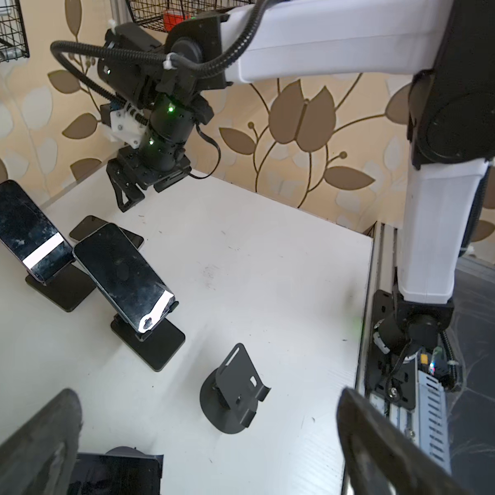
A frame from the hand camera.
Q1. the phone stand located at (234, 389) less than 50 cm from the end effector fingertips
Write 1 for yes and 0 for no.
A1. 1

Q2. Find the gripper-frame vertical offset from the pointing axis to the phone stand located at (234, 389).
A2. down 22.0 cm

